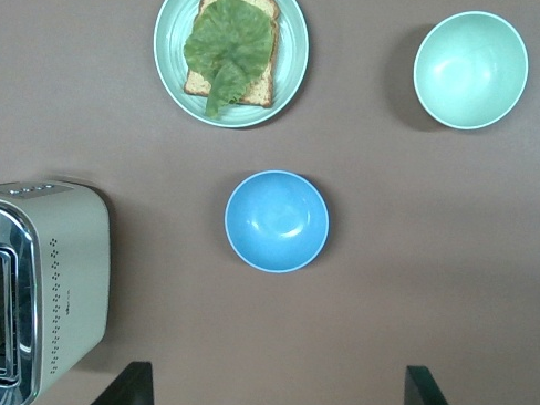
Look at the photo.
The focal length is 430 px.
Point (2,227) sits 46.3 cm from the camera.
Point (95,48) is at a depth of 60.8 cm.
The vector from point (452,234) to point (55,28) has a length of 60.8 cm.
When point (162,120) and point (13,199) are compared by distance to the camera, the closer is point (13,199).
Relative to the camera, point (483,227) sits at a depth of 57.4 cm.
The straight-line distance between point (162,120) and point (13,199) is 21.3 cm.
